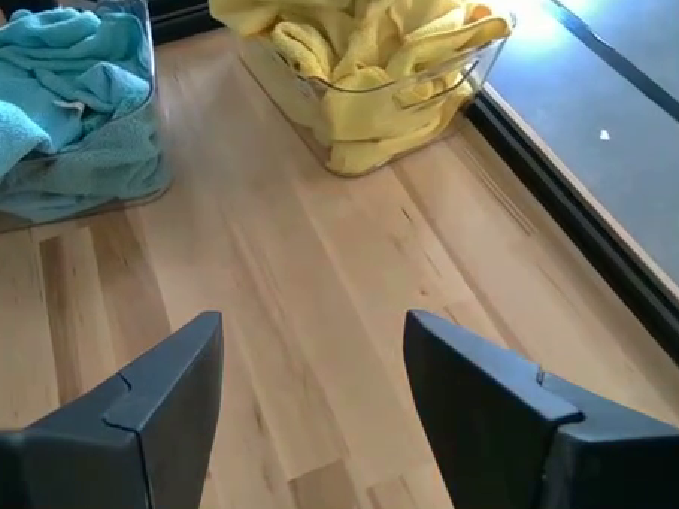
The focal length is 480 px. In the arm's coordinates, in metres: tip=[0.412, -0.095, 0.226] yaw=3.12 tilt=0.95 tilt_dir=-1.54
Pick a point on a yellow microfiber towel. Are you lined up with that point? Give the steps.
Yellow microfiber towel: at (360, 32)
Where the gripper would land if lowered vertically: (317, 485)
Error right in the picture ≈ 0.044 m
Error up in the picture ≈ 0.293 m
Picture right, in the arm's axes = (cos(yaw), sin(yaw)) = (cos(3.12), sin(3.12)) = (-1.000, 0.022)
Picture up, in the arm's axes = (-sin(yaw), cos(yaw)) = (-0.022, -1.000)
Move = error right × picture right + error up × picture up = 0.044 × (-1.000, 0.022) + 0.293 × (-0.022, -1.000) = (-0.050, -0.292) m
Goal = tip + move = (0.412, -0.095) + (-0.050, -0.292) = (0.362, -0.387) m
Length of the move = √((-0.050)² + (-0.292)²) = 0.296 m
Lined up (within 0.02 m)? 0.296 ≥ 0.02, so no
